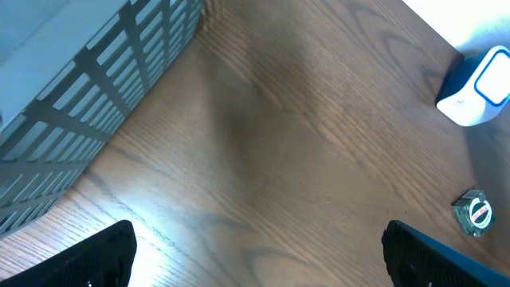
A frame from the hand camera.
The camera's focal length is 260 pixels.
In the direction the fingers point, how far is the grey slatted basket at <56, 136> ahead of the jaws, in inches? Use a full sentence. The fingertips would draw level with the grey slatted basket at <56, 136> after a forward move of 4 in.
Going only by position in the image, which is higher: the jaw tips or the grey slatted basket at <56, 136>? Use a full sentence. The grey slatted basket at <56, 136> is higher in the image.
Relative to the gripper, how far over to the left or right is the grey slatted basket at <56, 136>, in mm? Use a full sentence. For the fingers to line up with the grey slatted basket at <56, 136>, the hand should shift 144 mm left.
